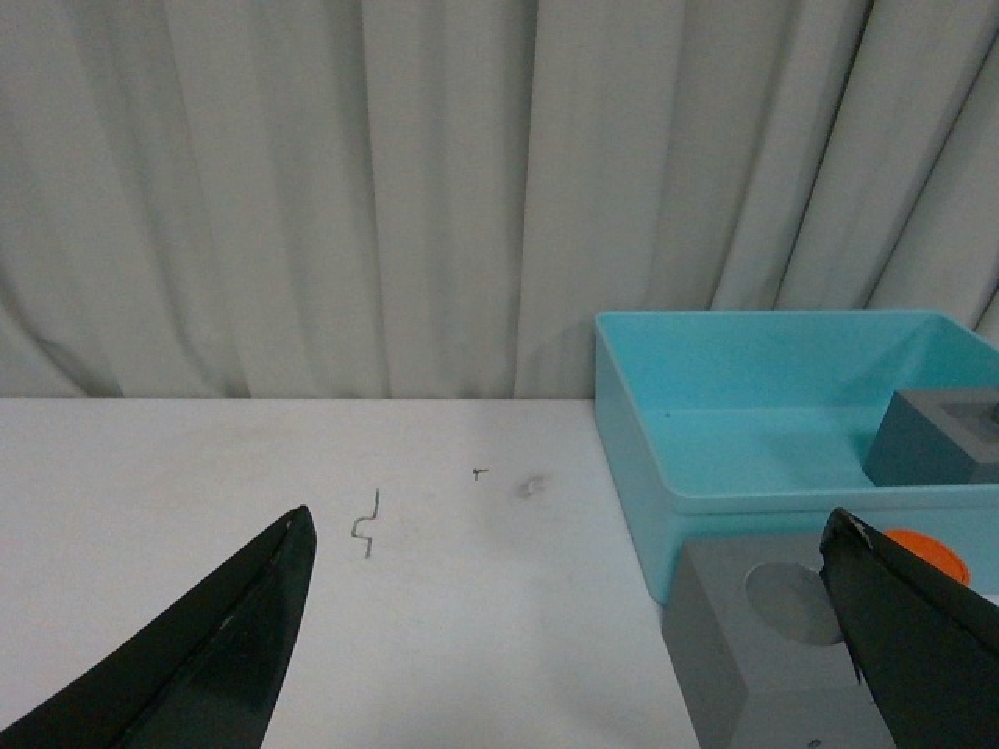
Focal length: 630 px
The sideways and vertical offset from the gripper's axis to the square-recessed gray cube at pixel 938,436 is 296 mm right and 176 mm down.
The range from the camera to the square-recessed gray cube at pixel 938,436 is 427 mm.
